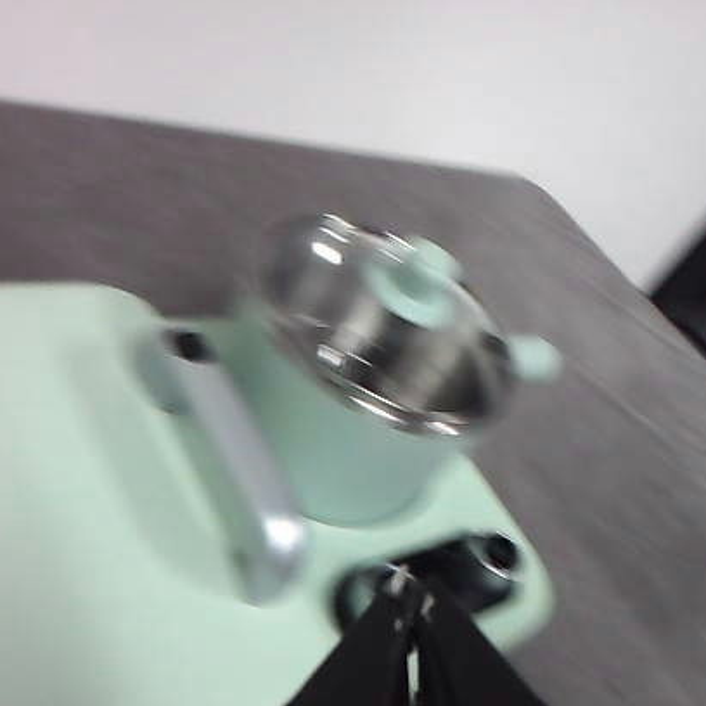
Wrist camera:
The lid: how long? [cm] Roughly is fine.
15 cm

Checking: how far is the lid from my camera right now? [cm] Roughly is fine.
41 cm

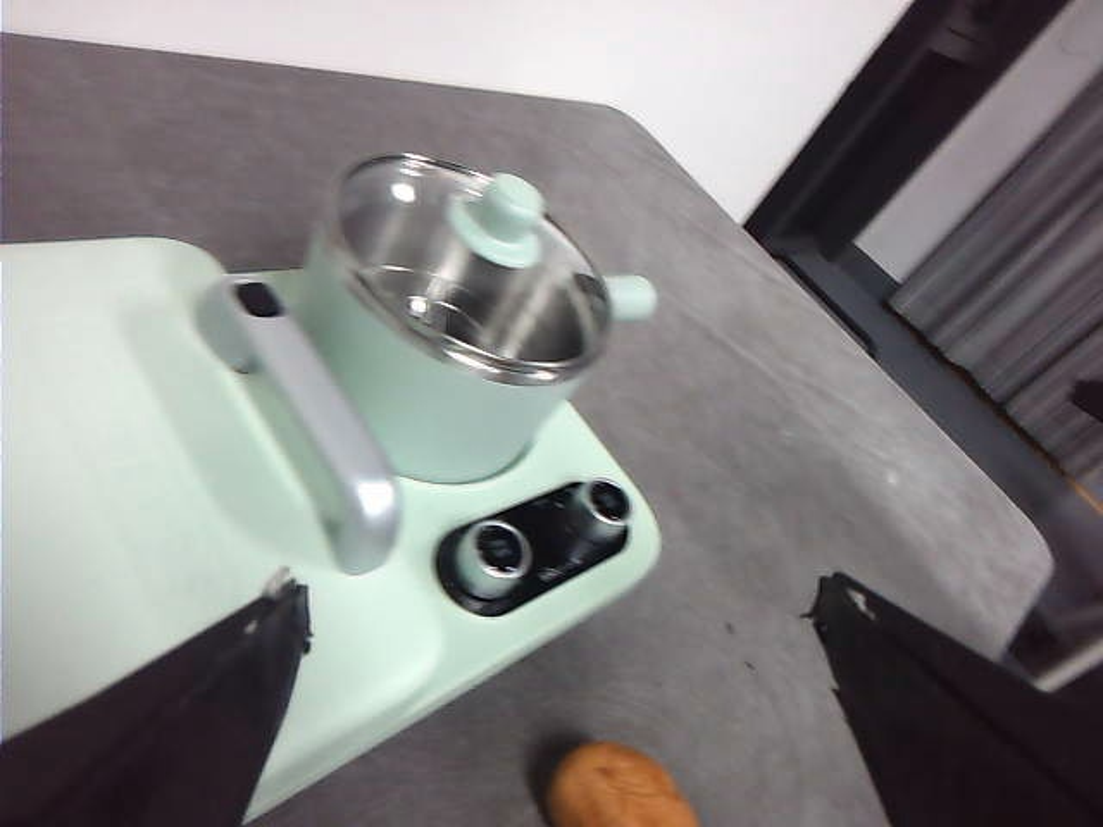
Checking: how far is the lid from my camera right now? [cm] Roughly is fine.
39 cm

